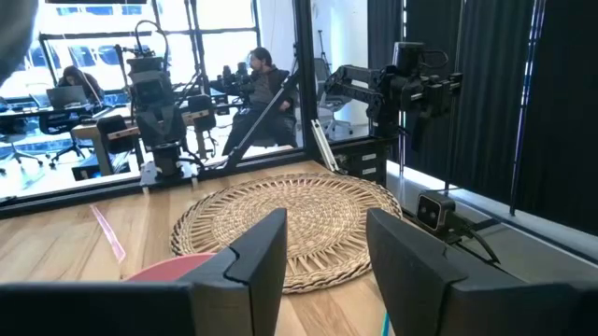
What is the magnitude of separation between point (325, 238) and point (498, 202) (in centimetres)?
214.7

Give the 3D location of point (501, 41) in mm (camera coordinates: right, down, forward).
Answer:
(1203, -778, 1796)

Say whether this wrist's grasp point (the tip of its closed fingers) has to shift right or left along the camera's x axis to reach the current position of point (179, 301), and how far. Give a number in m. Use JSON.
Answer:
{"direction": "left", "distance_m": 0.024}

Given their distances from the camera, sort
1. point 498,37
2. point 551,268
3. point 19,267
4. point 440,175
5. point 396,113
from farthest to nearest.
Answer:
1. point 440,175
2. point 498,37
3. point 551,268
4. point 396,113
5. point 19,267

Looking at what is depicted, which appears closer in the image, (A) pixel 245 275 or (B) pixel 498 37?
(A) pixel 245 275

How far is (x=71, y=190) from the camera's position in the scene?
0.691 meters

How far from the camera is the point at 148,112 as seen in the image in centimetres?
53.5

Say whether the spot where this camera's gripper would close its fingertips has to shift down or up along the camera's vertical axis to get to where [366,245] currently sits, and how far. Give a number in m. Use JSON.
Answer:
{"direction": "down", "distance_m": 0.087}

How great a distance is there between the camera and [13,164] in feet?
11.651

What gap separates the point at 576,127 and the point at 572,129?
0.024 meters

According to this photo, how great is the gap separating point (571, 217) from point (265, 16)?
3.529 m

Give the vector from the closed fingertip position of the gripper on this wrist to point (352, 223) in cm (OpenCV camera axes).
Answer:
(7.2, 6.5, 37.3)

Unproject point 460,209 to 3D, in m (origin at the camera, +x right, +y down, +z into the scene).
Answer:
(1.161, 0.283, 2.194)

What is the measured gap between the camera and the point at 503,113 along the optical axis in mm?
1880

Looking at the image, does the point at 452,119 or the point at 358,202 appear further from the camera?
the point at 452,119

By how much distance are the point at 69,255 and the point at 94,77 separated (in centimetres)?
382.3

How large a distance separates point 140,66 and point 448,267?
0.631m

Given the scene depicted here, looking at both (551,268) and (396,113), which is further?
(551,268)

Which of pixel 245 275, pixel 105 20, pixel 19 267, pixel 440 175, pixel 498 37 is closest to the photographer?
pixel 245 275

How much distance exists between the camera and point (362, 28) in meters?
3.129

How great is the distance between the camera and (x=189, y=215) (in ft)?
1.833

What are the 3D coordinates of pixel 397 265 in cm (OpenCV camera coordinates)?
(2.6, 2.5, 8.0)

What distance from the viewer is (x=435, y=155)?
2.456m

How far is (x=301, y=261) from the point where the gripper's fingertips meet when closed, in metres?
0.308

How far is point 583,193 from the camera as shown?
164.2cm

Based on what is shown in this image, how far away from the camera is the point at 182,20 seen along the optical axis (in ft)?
11.541

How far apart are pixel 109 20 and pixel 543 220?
14.728 ft
